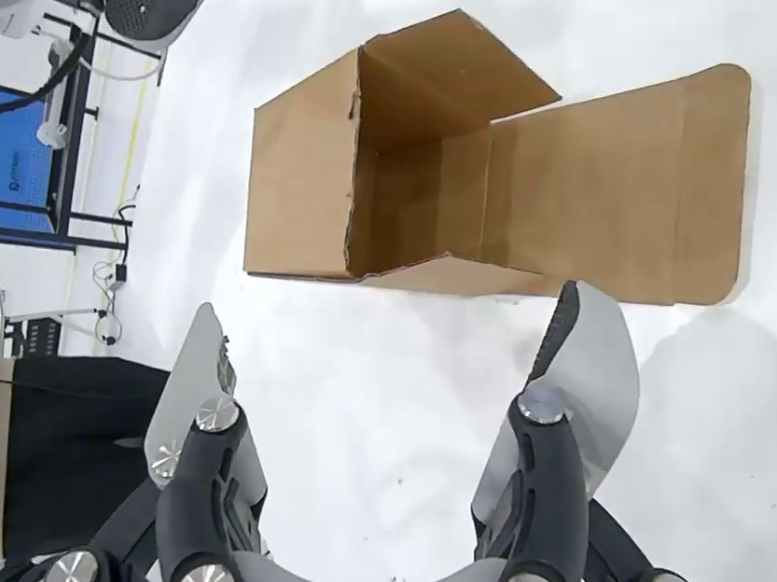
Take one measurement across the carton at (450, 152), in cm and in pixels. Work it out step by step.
Actual size ≈ 19.3 cm
Edge pixels: (254, 137), (744, 175)
Apparent size = √((744 − 254)² + (175 − 137)²) = 491 px
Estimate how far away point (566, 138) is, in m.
0.18
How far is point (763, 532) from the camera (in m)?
0.13
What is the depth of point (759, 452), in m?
0.13
